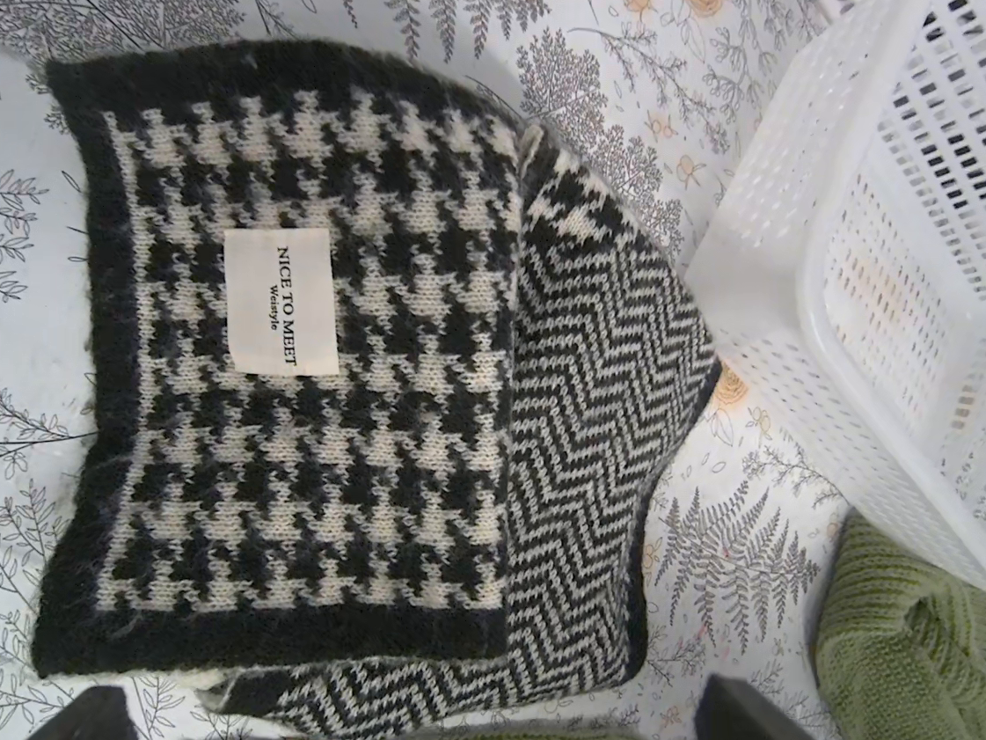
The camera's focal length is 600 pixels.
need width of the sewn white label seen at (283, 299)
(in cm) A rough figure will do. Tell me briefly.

4 cm, roughly.

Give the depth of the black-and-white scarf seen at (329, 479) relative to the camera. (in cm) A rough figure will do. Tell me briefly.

Depth: 21 cm.

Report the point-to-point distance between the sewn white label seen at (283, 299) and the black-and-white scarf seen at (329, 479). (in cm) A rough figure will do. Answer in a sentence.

The distance is about 6 cm.

